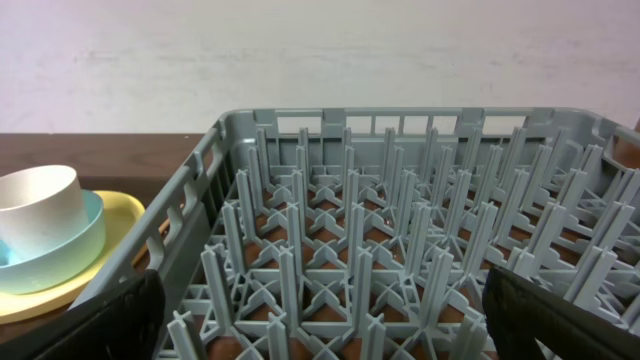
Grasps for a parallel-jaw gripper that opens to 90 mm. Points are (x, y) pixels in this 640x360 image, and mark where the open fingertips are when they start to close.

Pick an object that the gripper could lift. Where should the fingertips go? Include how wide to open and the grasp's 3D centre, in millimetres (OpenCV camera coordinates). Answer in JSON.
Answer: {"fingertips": [[397, 232], [438, 243]], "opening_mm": 35, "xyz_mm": [89, 52, 286]}

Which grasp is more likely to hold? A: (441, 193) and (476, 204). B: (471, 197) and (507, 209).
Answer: A

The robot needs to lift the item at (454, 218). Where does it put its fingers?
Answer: [[440, 195], [477, 203]]

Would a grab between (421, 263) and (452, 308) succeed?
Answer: Yes

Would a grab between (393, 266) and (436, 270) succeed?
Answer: No

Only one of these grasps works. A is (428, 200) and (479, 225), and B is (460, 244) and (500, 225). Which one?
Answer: B

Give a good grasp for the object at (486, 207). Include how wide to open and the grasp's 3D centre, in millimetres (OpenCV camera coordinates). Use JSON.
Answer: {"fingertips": [[452, 220], [513, 249]], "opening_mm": 53, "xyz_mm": [140, 48, 275]}

